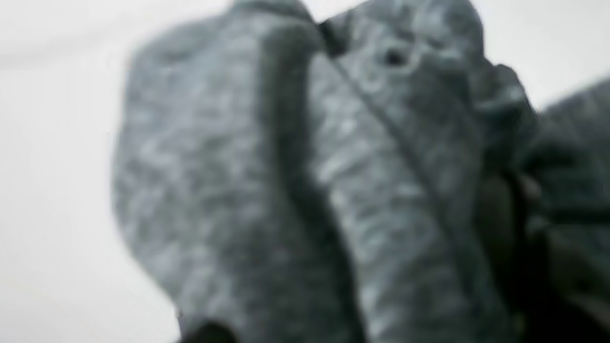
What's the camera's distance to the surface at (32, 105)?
~0.468 metres
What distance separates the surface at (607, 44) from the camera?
~0.171 metres
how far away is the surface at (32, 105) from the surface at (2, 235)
~0.105 metres
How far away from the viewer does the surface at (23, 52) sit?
~0.511 metres
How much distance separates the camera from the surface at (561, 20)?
~0.187 metres
